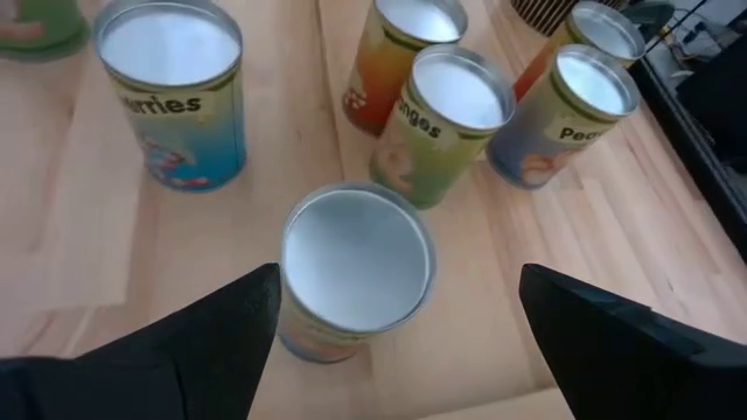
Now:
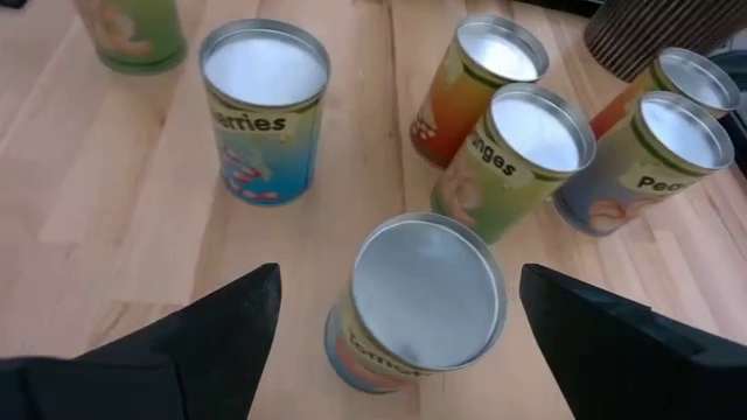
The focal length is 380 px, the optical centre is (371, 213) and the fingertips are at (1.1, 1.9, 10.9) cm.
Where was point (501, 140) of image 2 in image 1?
[424, 103]
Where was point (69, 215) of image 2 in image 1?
out of view
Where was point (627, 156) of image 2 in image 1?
[549, 110]
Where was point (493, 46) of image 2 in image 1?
[413, 8]
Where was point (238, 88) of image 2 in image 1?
[142, 68]
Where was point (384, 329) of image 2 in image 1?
[319, 300]
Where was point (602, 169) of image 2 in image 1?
[529, 124]
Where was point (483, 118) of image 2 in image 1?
[407, 82]
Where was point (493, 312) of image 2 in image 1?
[424, 267]
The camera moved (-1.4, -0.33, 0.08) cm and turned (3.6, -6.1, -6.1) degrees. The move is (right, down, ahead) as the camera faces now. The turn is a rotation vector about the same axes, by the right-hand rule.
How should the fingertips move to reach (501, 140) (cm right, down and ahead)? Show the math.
Match in image 1: (424, 103)
Lens distortion: small
With the camera's turn undone = (424, 103) rotated by (-3.6, 6.1, 6.1) degrees = (475, 135)
Disparity in x = 475 - 501 = -26 px
Pixels from centre = 475 - 371 = 104 px
Depth = (focal length · move right - pixels from centre · move ahead) / disparity = (380 · (-1.4) - 104 · 0.08) / (-26) = (-532 - 8.32) / (-26) = -540.32 / (-26) = 20.8 cm
Right of the camera = (x - centre x) · depth / focal length = (501 - 371) · 20.8 / 380 = 7.1 cm
Down from the camera = (y - centre y) · depth / focal length = (140 - 213) · 20.8 / 380 = -4.0 cm
From the fingertips = (right, down, depth) - fingertips = (7.1, -4.0, 20.8) - (1.1, 1.9, 10.9) = (6.0, -5.9, 9.9) cm
Between the fingers? no
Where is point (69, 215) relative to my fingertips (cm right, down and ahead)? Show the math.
Match in image 1: out of view, so can't triangulate
Estimated depth ≈ 23.4 cm
Right of the camera ≈ -18.8 cm
Down from the camera ≈ 0.1 cm
From the fingertips = (right, down, depth) - fingertips = (-18.8, 0.1, 23.4) - (1.1, 1.9, 10.9) = (-19.9, -1.8, 12.5) cm
Between the fingers? no
